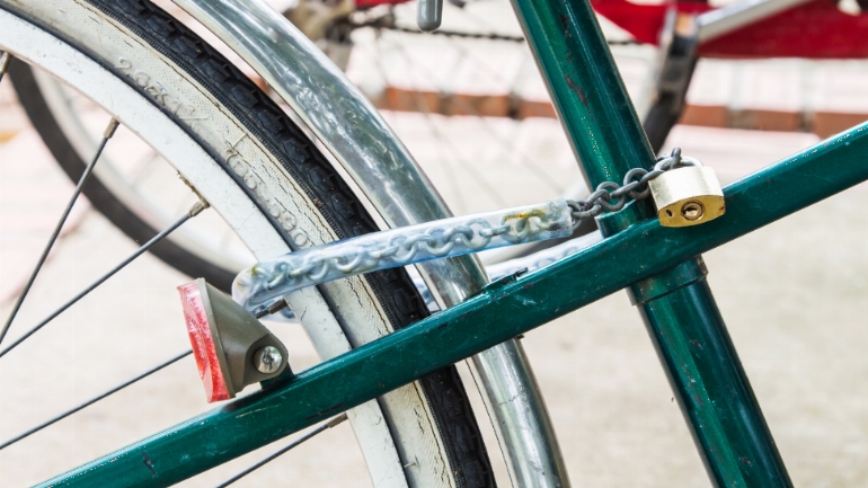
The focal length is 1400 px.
I'm curious how wide the brass padlock is.
Answer: 2.8 centimetres
Could you estimate how far the reflector housing is from the camera?
A. 56.9 centimetres
B. 31.4 centimetres
Answer: A.
Estimate the physical length of the reflector housing from the picture.
A. 2.7 centimetres
B. 4.9 centimetres
C. 9.0 centimetres
D. 1.5 centimetres
Answer: B.
